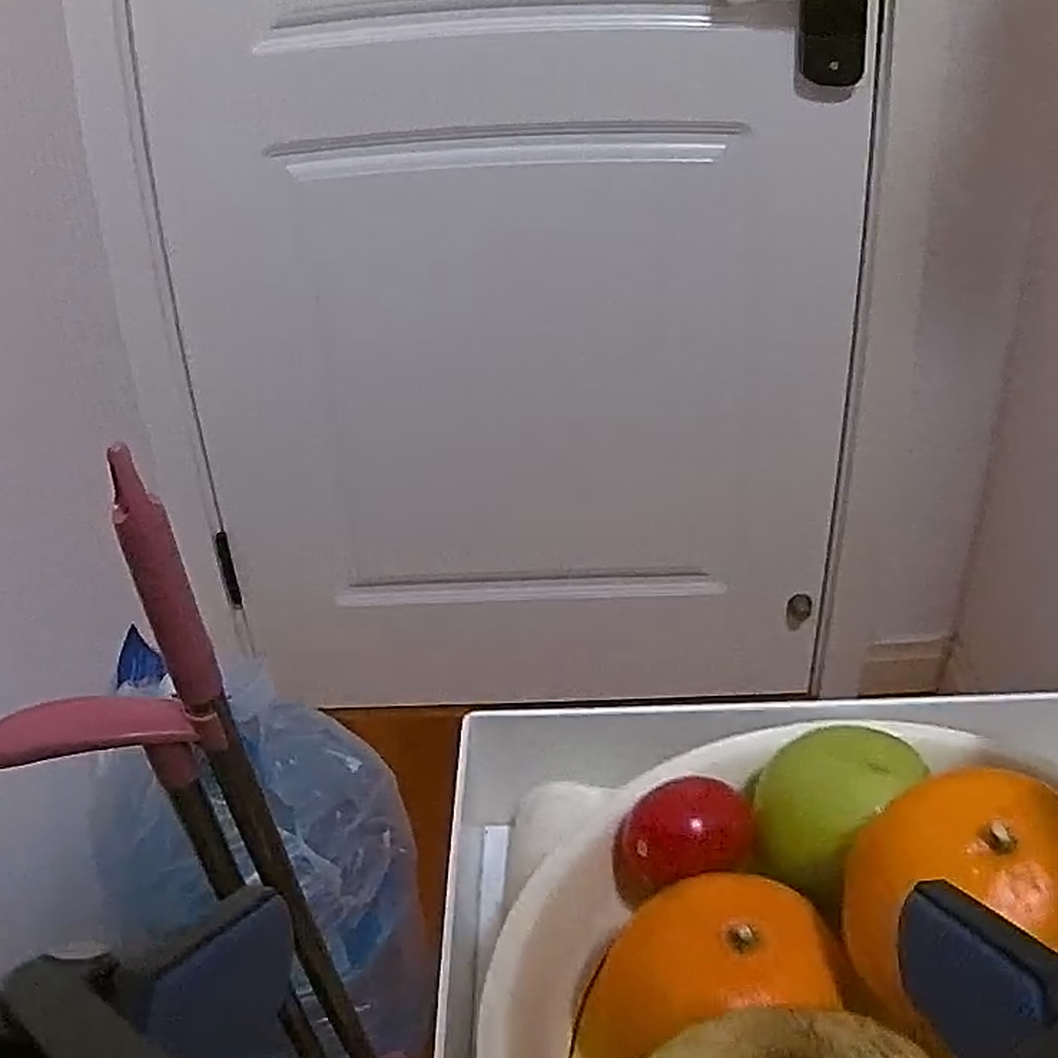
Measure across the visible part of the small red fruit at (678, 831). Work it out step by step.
Physical size: about 3.6 cm
Edges: (613, 852), (750, 810)
Apparent size = sqrt((750 - 613)^2 + (852 - 810)^2) = 143 px
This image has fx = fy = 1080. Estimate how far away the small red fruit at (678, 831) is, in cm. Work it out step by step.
Depth = focal length * physical size / apparent size = 1080 * 3.6 / 143 = 27.2 cm
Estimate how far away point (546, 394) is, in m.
1.165
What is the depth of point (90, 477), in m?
1.015
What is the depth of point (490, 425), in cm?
118.7
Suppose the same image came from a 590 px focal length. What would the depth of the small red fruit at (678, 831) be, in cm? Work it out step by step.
Depth = focal length * physical size / apparent size = 590 * 3.6 / 143 = 14.9 cm
